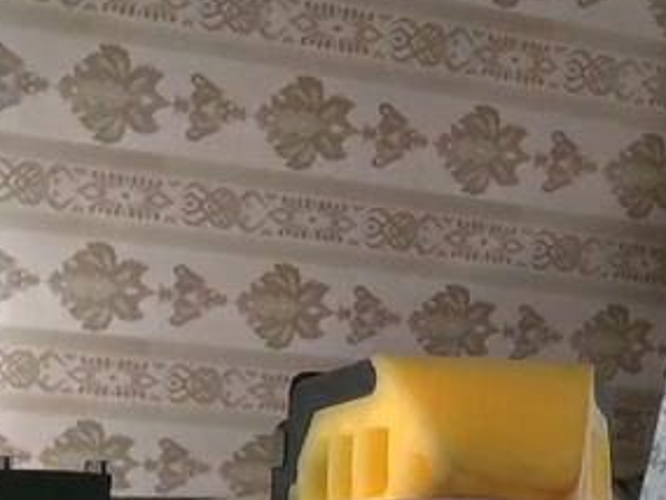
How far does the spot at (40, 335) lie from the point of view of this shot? Approx. 71.9 cm
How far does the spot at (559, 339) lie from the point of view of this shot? Approx. 73.5 cm
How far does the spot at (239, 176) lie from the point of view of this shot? Approx. 70.0 cm
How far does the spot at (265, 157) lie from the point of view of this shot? Approx. 69.8 cm
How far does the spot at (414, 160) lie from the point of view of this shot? Approx. 70.2 cm
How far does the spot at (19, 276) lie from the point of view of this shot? Approx. 71.0 cm
